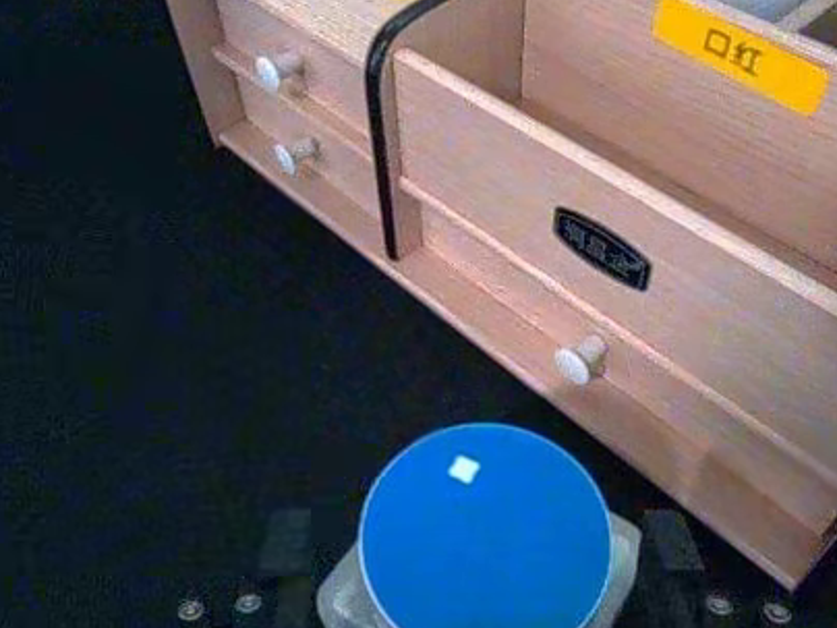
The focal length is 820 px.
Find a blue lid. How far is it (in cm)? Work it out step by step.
Pixel: (481, 521)
Edge pixels: (359, 546), (610, 546)
Span in the image = 610 - 359 = 251 px
Physical span ~ 5.2 cm
Depth = focal length * physical span / span in the image = 820 * 5.2 / 251 = 17.0 cm
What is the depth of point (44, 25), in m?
0.419
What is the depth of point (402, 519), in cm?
17.5
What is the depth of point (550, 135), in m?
0.204
